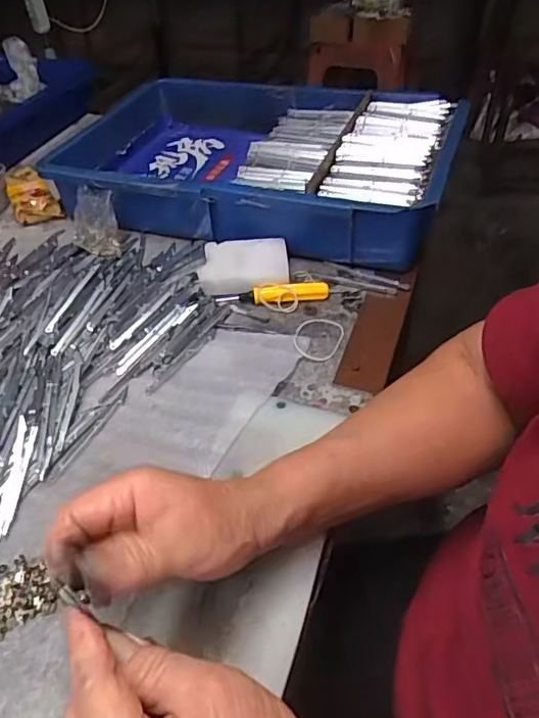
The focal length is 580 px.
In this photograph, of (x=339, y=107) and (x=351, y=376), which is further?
(x=339, y=107)

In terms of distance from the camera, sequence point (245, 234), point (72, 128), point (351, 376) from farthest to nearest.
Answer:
point (72, 128), point (245, 234), point (351, 376)

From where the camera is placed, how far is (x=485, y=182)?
167.9cm

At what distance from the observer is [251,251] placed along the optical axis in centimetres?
55.9

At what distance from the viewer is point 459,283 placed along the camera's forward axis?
53.13 inches

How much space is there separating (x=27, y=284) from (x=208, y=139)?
0.361m

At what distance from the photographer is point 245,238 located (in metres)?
0.569

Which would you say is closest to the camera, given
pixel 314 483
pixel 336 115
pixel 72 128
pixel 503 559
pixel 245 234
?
pixel 503 559

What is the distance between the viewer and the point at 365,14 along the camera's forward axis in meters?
1.387

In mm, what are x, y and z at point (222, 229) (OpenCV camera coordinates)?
(-48, -132, 577)

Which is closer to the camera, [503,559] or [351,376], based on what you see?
[503,559]

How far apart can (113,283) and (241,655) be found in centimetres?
32.7

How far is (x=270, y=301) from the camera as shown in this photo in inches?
20.86

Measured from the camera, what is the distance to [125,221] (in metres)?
0.618

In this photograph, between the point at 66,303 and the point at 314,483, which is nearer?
the point at 314,483

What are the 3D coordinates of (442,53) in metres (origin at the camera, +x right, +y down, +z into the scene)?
(0.519, -0.919, 1.718)

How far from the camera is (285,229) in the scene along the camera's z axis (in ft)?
1.803

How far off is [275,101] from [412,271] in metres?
0.329

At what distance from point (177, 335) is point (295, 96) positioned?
15.13 inches

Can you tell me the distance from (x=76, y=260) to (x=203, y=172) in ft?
0.709

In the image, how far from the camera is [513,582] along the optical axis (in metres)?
0.269

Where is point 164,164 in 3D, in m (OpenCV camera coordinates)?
(-0.135, -0.251, 0.725)

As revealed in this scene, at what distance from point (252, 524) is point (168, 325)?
244 millimetres
